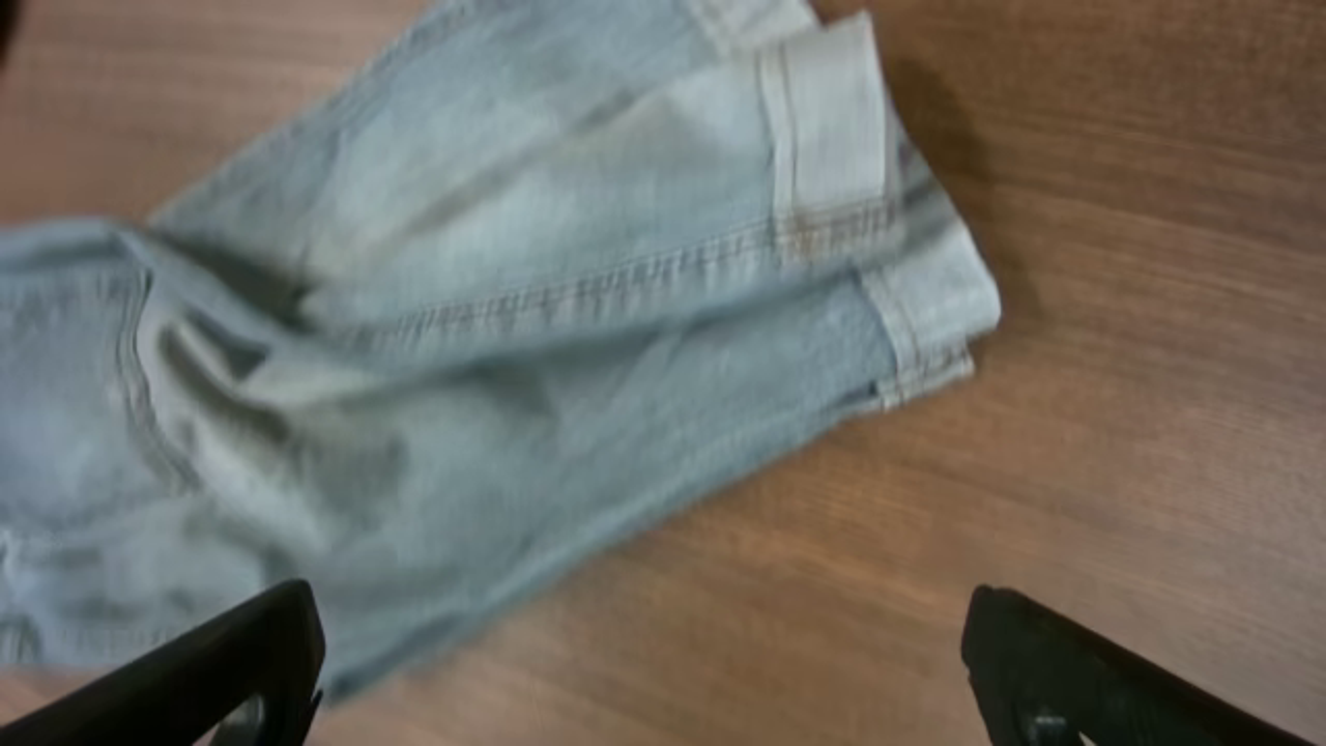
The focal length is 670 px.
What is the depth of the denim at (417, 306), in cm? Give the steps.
Actual size ≈ 22.6 cm
Endpoints: (315, 108), (557, 577)
Size in pixels = √((557 - 315)² + (577 - 108)²) = 528 px
Distance = focal length × actual size / size in pixels = 670 × 22.6 / 528 = 28.7 cm
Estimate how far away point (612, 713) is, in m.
0.28
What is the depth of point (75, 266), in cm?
31.5
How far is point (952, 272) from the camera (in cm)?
21.9
